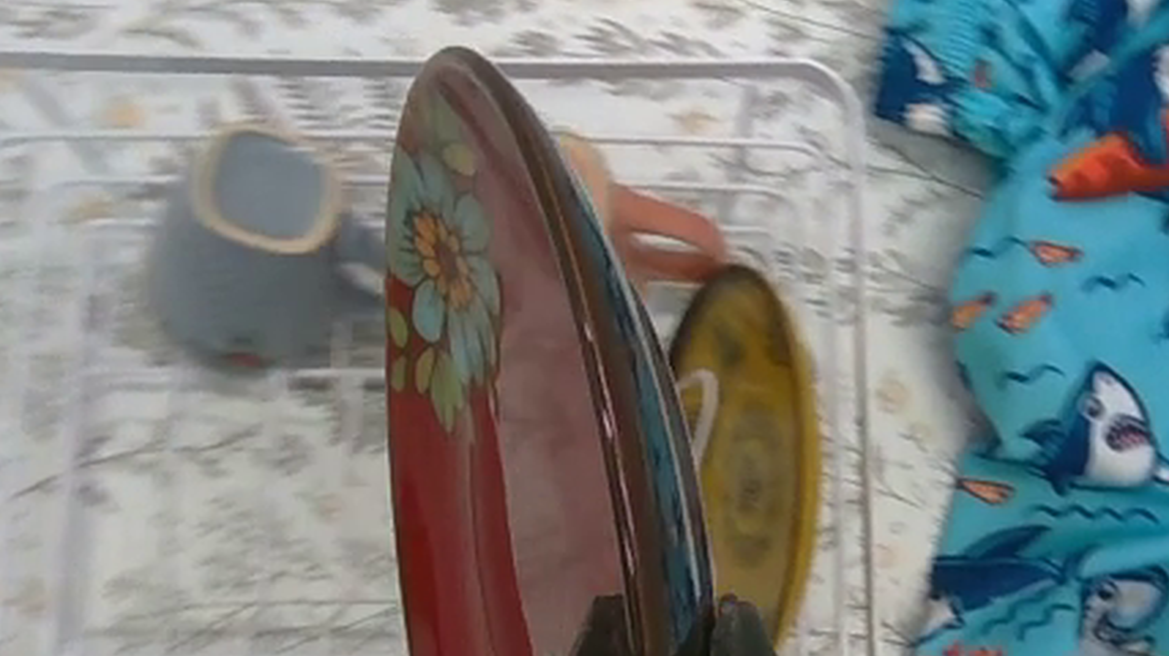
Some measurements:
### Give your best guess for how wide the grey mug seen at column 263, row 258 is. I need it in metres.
0.066 m

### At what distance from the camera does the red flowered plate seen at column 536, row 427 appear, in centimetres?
17.7 cm

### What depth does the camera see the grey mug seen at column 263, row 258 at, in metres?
0.337 m

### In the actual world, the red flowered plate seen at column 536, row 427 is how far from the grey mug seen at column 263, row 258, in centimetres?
20.4 cm

